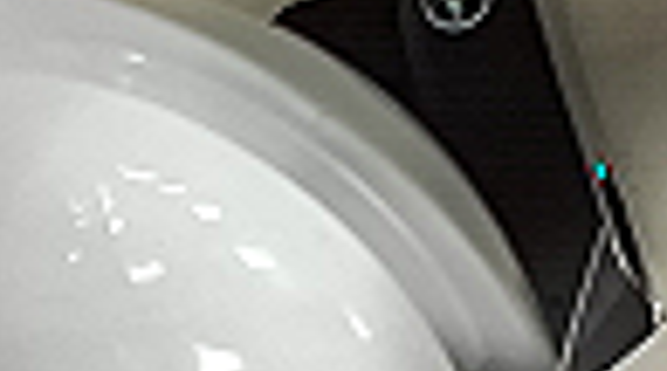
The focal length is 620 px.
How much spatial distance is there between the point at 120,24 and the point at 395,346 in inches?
4.38

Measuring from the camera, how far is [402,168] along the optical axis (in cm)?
14.6

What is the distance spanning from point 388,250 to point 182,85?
0.061 m

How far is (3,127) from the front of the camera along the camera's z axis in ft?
0.595

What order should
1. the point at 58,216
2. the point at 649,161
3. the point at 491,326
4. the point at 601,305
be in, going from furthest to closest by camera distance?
the point at 649,161 > the point at 601,305 > the point at 58,216 > the point at 491,326

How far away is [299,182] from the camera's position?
0.470ft

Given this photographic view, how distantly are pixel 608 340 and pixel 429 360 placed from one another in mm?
423

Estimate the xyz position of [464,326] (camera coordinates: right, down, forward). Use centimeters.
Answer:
(3.1, 3.3, 14.7)

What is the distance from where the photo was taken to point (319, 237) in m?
0.176

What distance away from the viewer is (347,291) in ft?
0.581

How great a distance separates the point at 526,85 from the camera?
539mm

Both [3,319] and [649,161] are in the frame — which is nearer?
[3,319]

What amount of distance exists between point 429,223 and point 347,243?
0.040 metres

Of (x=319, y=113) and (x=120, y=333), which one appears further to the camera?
(x=120, y=333)

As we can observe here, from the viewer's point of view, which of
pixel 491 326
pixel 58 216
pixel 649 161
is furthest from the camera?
pixel 649 161

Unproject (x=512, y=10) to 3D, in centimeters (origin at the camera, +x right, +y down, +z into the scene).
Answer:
(16.6, -16.3, 55.8)

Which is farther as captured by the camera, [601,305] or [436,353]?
[601,305]

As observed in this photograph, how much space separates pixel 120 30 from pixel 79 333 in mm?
88

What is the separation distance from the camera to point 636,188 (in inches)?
24.40

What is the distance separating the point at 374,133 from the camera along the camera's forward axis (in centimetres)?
14.9

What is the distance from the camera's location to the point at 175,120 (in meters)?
0.175

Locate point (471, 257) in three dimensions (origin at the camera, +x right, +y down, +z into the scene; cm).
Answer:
(3.2, 1.7, 14.5)
